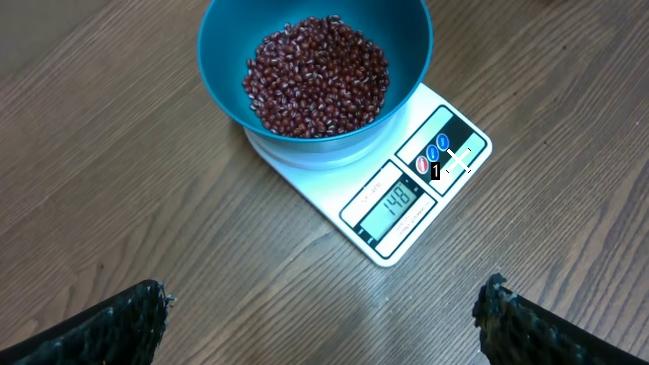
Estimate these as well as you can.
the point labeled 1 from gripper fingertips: 23.3 centimeters
